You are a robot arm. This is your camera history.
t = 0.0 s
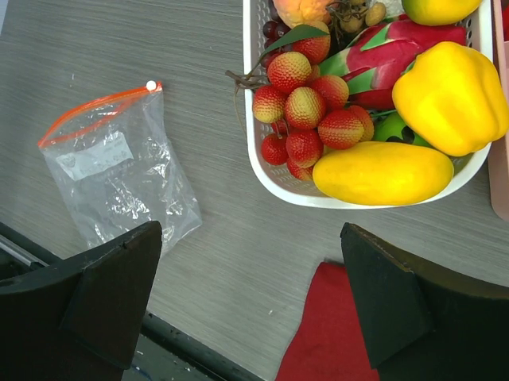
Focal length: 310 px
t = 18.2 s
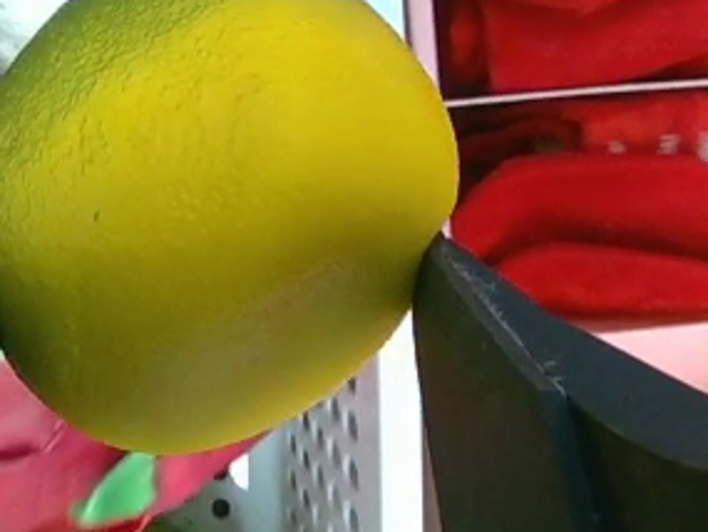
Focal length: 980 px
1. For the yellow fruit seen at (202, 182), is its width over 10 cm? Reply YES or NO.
NO
